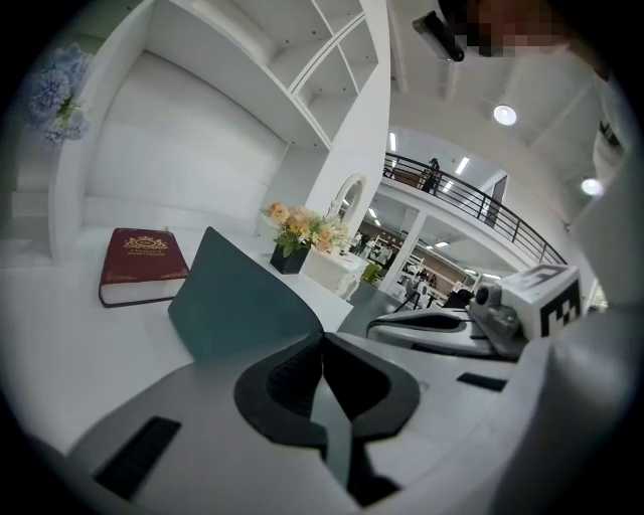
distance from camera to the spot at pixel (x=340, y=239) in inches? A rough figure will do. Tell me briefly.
Approximately 17 in.
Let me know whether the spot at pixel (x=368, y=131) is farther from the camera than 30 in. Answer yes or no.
yes
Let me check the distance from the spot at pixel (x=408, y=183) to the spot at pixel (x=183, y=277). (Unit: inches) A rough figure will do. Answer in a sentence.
They're about 193 in apart.
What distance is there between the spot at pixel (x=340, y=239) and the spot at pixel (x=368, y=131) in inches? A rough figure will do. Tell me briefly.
~55 in
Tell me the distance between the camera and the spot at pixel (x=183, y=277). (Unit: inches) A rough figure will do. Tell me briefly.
About 8 in from the camera.
